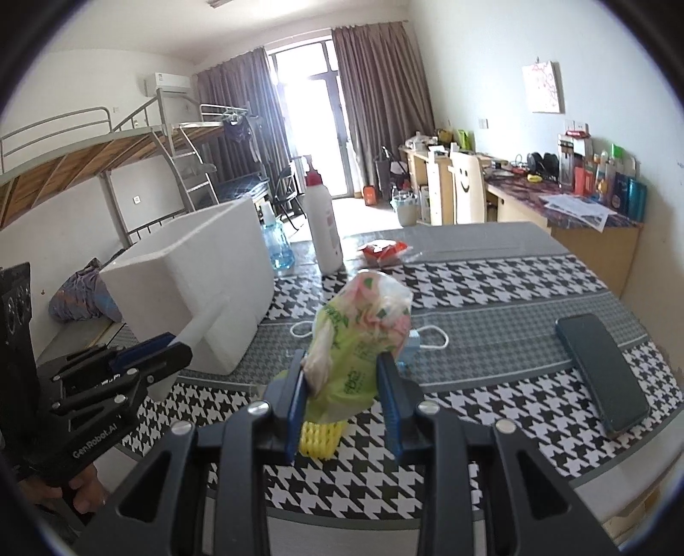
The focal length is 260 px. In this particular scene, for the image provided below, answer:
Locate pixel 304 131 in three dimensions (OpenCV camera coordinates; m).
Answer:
(-0.558, -2.314, 3.277)

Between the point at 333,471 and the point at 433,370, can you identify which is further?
the point at 433,370

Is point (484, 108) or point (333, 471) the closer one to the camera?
point (333, 471)

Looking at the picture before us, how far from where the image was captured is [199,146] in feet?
10.066

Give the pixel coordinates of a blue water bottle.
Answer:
(278, 243)

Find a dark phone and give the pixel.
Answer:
[600, 368]

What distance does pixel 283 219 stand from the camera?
334.0 cm

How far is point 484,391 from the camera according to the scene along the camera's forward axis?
7.93 inches

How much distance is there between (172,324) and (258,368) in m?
0.109

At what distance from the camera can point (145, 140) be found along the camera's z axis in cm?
139.5

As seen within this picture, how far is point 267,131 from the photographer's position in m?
3.100

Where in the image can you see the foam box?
(192, 278)

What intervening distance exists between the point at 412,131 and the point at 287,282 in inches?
140.70

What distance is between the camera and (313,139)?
3.333 m

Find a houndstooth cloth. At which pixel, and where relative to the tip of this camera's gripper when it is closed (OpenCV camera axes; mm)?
[491,299], offset (194, -26, 173)

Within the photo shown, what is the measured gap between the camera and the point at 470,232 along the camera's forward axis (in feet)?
1.569

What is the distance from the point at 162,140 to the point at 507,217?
2338 mm

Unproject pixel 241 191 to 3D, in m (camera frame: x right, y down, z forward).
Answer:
(-1.288, -1.270, 3.007)

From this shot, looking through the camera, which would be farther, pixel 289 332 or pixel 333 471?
pixel 289 332

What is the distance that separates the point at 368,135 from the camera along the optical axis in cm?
311.6

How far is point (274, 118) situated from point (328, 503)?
13.042 feet
